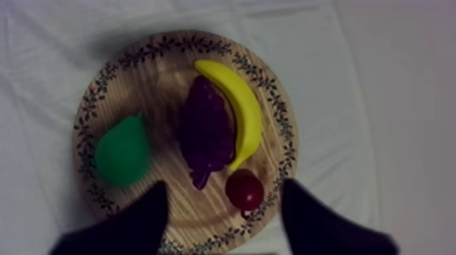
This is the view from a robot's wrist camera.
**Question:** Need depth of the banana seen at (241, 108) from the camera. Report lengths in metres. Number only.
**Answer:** 0.320

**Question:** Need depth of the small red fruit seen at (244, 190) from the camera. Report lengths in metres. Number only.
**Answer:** 0.325

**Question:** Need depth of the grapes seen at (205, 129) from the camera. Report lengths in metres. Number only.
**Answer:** 0.292

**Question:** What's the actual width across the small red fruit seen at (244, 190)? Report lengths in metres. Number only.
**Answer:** 0.047

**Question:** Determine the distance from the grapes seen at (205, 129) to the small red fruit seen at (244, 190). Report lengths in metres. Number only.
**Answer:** 0.095

